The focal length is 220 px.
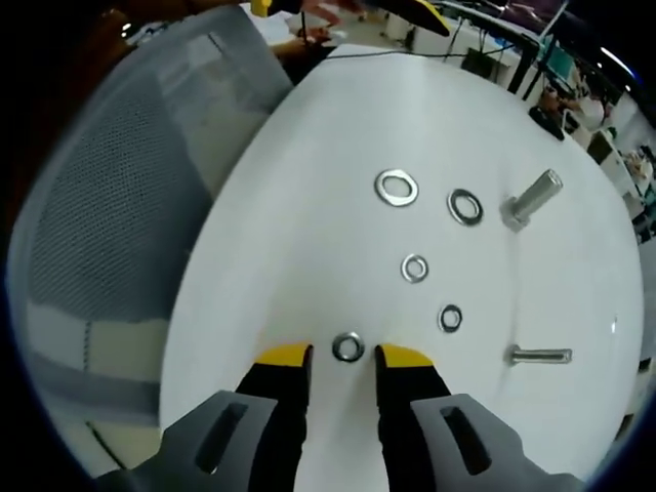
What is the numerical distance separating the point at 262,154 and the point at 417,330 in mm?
190

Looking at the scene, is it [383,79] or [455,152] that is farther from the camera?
[383,79]

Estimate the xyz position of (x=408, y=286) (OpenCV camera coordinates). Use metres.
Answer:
(0.047, 0.023, 0.134)

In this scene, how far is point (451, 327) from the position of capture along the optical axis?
12.3cm

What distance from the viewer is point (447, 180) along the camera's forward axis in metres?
0.16

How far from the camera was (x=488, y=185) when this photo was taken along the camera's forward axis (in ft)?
0.54

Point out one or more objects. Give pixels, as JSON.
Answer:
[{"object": "small bolt", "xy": [539, 356]}, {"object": "large bolt", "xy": [532, 200]}]

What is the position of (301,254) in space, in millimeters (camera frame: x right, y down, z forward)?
(-22, 3, 144)

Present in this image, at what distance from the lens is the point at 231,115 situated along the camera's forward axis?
0.18 metres

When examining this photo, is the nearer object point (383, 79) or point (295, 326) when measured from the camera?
point (295, 326)

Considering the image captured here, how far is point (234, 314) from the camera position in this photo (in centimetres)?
13.0

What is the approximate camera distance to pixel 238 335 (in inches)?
4.93

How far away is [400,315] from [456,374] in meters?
0.06

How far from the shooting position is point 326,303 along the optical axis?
13.2 centimetres

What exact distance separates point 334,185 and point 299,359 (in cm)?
12.5

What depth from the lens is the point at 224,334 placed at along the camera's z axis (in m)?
0.12

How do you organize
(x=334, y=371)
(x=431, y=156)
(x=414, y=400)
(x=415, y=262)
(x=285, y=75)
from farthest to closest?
(x=285, y=75), (x=431, y=156), (x=415, y=262), (x=334, y=371), (x=414, y=400)
